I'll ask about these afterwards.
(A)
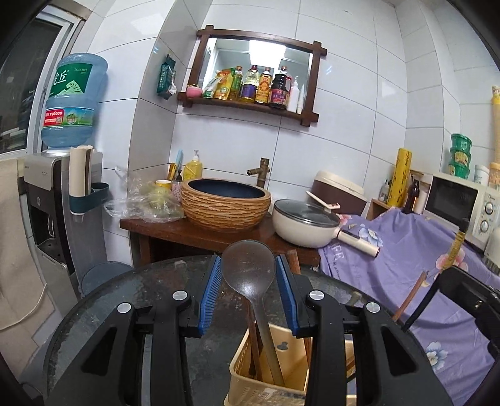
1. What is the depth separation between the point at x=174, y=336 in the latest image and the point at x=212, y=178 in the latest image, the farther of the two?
0.900 m.
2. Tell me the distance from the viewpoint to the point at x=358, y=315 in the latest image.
0.066 m.
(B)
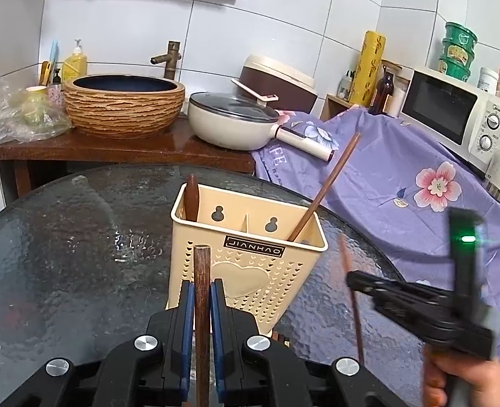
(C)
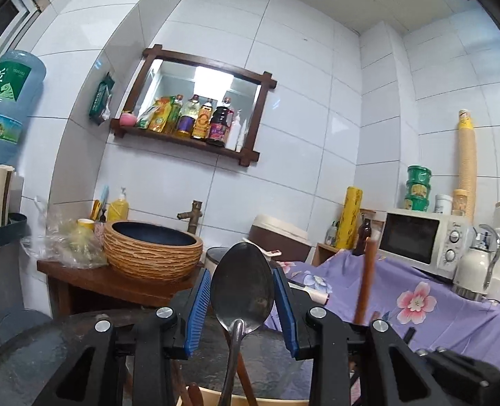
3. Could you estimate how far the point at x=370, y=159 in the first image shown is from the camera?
1.003 m.
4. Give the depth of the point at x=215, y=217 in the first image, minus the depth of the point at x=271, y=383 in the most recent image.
0.374 m.
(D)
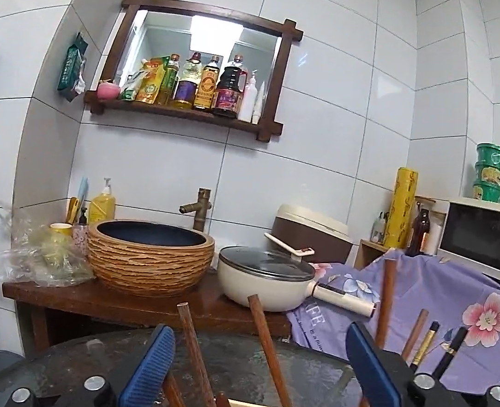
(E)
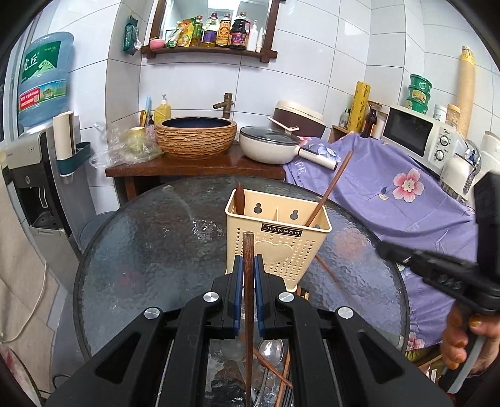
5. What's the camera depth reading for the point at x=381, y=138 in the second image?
0.970 m.
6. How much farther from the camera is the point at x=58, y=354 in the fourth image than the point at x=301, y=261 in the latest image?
0.073 m.
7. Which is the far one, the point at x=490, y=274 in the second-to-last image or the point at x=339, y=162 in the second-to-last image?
The point at x=339, y=162 in the second-to-last image.
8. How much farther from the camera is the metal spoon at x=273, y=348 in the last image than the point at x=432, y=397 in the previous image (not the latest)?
0.178 m.
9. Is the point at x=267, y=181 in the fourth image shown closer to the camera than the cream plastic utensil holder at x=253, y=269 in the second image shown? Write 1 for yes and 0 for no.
0
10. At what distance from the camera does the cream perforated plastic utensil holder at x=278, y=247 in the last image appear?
0.262 m.
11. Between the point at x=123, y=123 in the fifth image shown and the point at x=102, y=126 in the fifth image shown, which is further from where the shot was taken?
The point at x=123, y=123 in the fifth image shown.
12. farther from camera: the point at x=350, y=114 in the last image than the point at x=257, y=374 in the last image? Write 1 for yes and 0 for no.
1
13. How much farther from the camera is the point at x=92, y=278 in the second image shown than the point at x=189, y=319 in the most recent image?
0.275 m.
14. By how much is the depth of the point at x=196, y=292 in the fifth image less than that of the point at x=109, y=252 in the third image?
0.262 m.
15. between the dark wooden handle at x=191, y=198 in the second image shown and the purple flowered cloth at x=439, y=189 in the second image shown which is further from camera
The purple flowered cloth.
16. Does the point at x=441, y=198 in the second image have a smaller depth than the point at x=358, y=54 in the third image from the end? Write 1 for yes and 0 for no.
1
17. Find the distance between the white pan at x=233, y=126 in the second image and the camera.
0.776 m.
